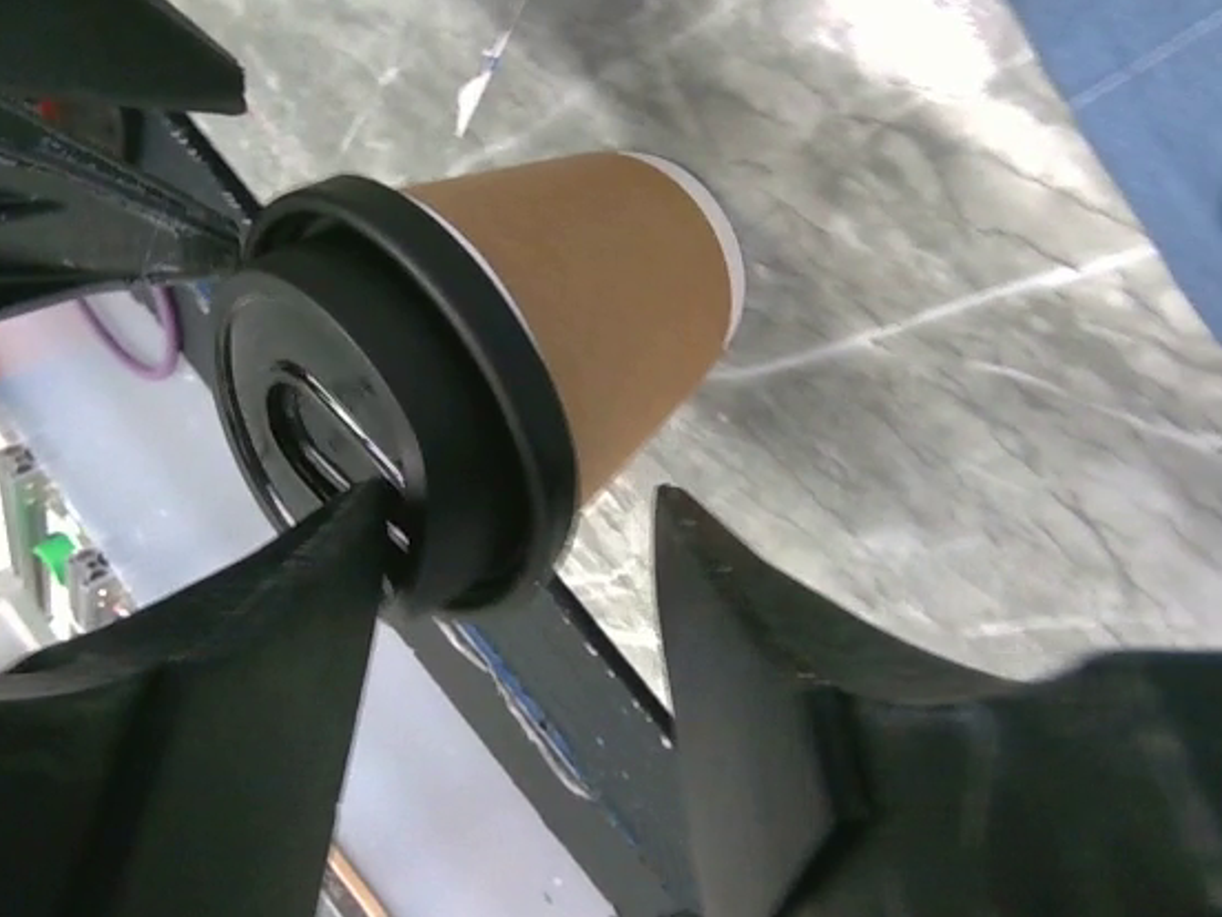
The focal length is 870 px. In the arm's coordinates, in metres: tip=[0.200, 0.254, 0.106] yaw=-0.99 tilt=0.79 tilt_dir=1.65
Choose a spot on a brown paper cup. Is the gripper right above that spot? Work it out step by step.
Brown paper cup: at (609, 249)
Spot straight below the gripper: (514, 506)
Offset right in the image ≈ -0.014 m (measured in the arm's xy plane; from this camera angle, the point appears right of the landing spot)
Offset up in the image ≈ 0.030 m
Image right, in the arm's axes = (cos(yaw), sin(yaw)) = (cos(-0.99), sin(-0.99)) = (0.549, -0.836)
Image up, in the arm's axes = (-sin(yaw), cos(yaw)) = (0.836, 0.549)
Move = offset right · image right + offset up · image up = -0.014 · (0.549, -0.836) + 0.030 · (0.836, 0.549) = (0.017, 0.028) m
Target = tip + move = (0.200, 0.254) + (0.017, 0.028) = (0.217, 0.282) m
Distance to move = √(0.017² + 0.028²) = 0.033 m
Lined up (within 0.02 m)? 0.033 ≥ 0.02, so no
